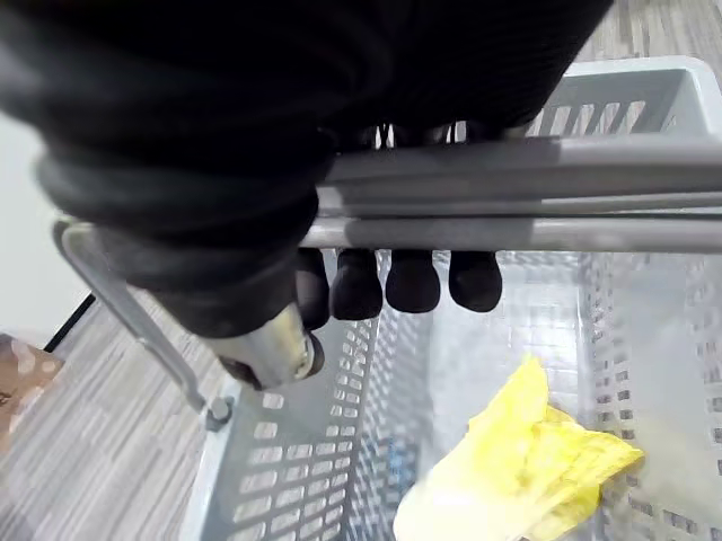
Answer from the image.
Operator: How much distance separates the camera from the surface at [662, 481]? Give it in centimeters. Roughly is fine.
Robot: The surface at [662, 481] sits about 18 centimeters away.
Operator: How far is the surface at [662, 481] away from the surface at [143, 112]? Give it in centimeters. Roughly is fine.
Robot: Just about 27 centimeters.
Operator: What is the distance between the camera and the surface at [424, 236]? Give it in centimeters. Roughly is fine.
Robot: About 10 centimeters.
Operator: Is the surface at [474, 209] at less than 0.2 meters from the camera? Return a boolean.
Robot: true
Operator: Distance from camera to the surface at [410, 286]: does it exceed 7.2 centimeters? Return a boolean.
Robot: true
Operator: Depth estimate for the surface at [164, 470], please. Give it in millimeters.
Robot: Roughly 727 millimeters from the viewpoint.
